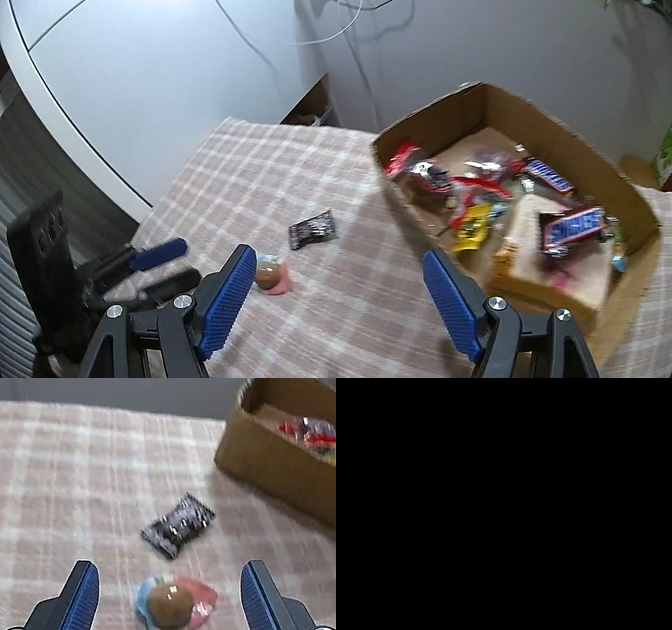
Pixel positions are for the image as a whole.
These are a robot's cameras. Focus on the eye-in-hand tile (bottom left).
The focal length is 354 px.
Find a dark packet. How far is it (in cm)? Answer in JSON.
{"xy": [178, 525], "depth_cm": 24.3}
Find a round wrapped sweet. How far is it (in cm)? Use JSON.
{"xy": [175, 605], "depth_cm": 18.9}
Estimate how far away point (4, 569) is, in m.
0.191
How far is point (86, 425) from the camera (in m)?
0.311
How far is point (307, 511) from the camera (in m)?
0.294
